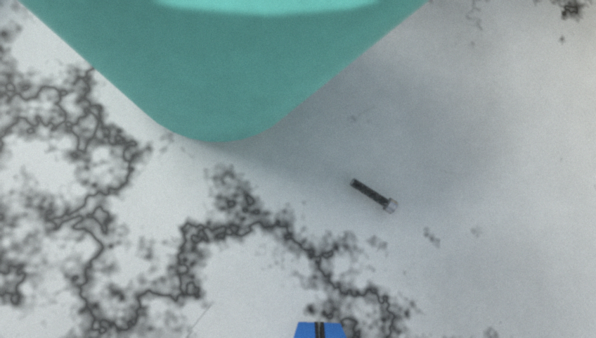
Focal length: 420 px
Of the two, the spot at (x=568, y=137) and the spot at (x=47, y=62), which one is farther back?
When the spot at (x=568, y=137) and the spot at (x=47, y=62) are compared by camera distance, the farther is the spot at (x=568, y=137).
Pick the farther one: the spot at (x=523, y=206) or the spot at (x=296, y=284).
Between the spot at (x=523, y=206) and the spot at (x=296, y=284), the greater distance from the camera belongs to the spot at (x=523, y=206).
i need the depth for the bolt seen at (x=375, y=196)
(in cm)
The camera is separated from the bolt seen at (x=375, y=196) by 13.5 cm.
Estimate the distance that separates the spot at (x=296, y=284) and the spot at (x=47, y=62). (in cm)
Straight-line distance, the spot at (x=296, y=284) to the spot at (x=47, y=62): 10.0 cm.
